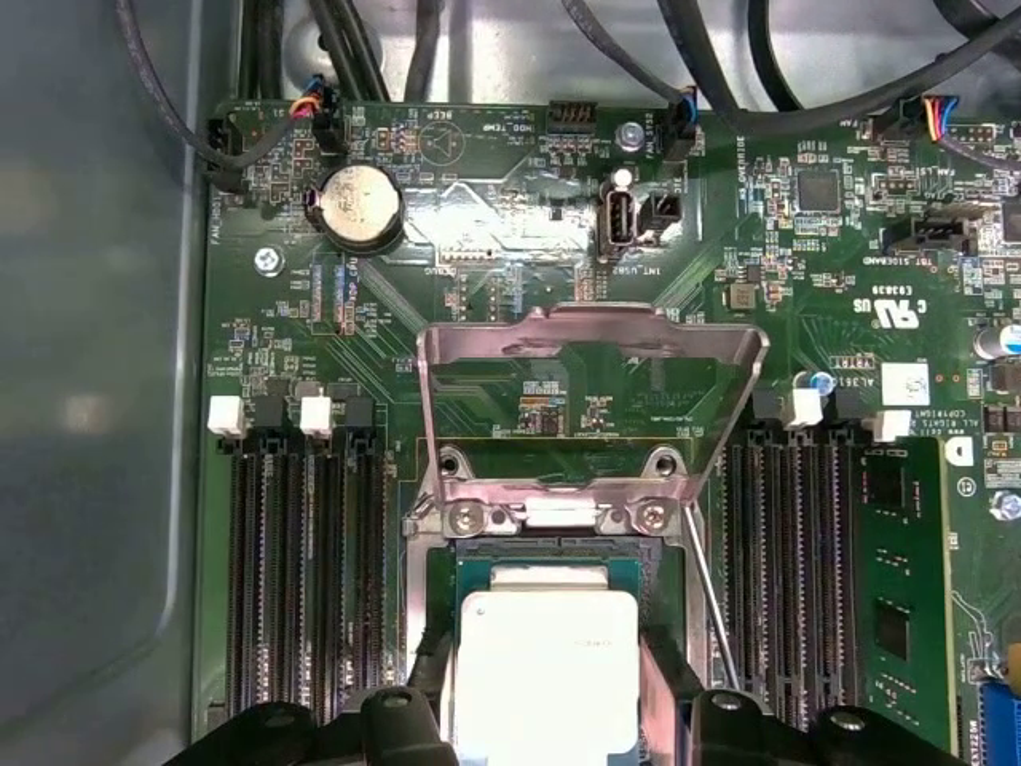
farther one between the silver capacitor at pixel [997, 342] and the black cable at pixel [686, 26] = silver capacitor
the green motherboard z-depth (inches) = 6.2
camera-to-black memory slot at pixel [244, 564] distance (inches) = 6.1
